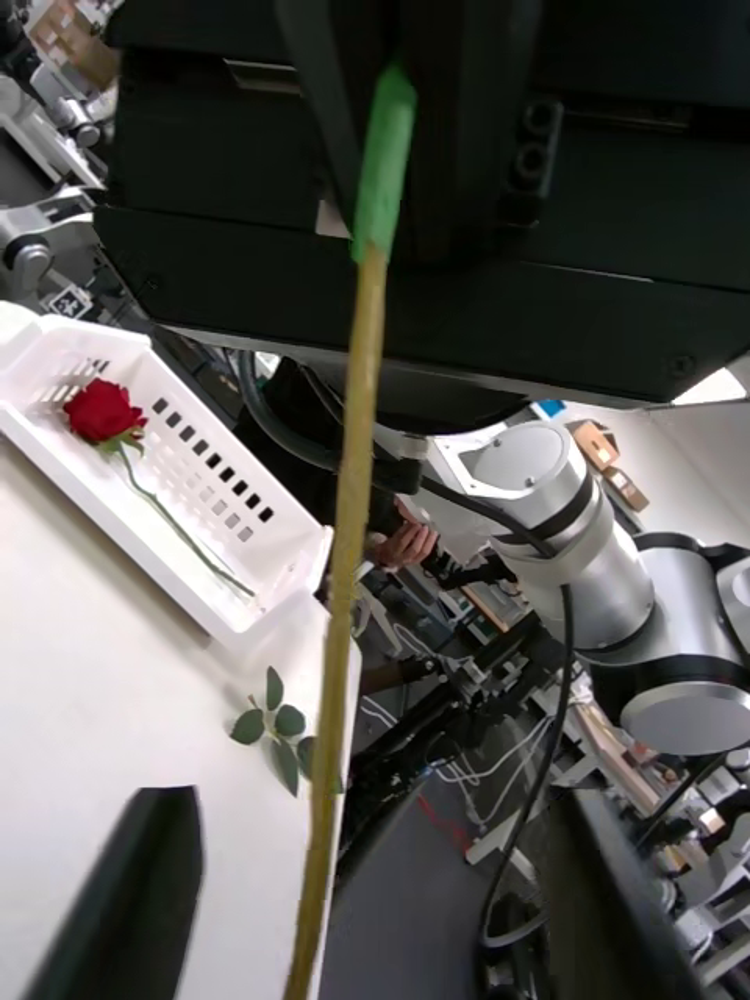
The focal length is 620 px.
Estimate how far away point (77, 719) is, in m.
0.407
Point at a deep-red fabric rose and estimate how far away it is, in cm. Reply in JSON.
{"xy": [100, 411], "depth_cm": 67.7}
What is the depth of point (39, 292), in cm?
196.0
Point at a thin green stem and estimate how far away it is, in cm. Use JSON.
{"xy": [121, 449], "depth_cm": 72.1}
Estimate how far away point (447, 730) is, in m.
0.957
